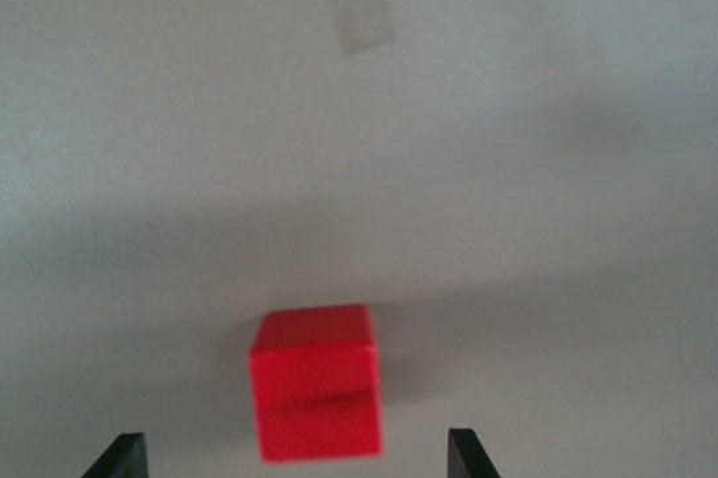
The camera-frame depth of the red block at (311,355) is 19.9 cm.
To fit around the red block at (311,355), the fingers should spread 4.9 cm.
